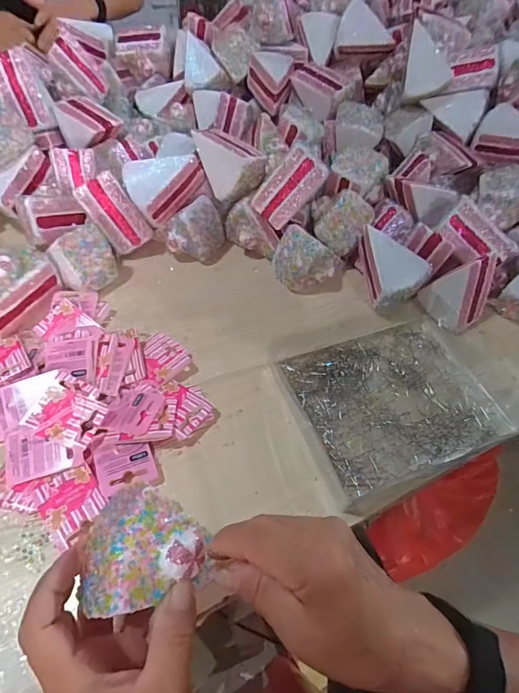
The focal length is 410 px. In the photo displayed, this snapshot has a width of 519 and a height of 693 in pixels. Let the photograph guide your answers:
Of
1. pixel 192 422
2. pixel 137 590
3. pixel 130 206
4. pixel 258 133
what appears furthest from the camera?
pixel 258 133

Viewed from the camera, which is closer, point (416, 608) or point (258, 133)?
point (416, 608)

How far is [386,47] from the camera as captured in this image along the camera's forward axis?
0.662 metres

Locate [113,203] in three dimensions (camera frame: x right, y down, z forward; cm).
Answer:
(-17.1, -16.7, 48.7)

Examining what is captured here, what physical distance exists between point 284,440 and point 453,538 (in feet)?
3.378

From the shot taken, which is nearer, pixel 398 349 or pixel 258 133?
pixel 398 349

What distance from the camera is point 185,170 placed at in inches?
19.76

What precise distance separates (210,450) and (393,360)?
0.732ft

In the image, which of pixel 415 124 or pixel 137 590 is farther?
pixel 415 124

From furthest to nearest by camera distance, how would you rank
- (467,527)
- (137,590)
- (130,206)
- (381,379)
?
(467,527) → (130,206) → (381,379) → (137,590)

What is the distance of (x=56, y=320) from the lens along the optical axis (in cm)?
43.9

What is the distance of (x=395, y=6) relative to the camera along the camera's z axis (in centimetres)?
72.8

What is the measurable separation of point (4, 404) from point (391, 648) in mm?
363

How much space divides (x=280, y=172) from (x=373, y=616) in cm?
45.1

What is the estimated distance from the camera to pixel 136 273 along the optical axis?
0.515 m

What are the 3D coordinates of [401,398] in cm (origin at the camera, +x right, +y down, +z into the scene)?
(14.7, 5.4, 41.8)

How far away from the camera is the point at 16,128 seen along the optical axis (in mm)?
515

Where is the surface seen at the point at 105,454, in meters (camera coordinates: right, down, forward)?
(-0.133, 0.094, 0.357)

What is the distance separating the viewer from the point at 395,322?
1.586 feet

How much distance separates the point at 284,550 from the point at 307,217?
0.440m

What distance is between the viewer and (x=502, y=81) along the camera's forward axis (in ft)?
1.984

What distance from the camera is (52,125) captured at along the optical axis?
1.899 feet

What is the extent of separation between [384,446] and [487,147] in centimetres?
52.2
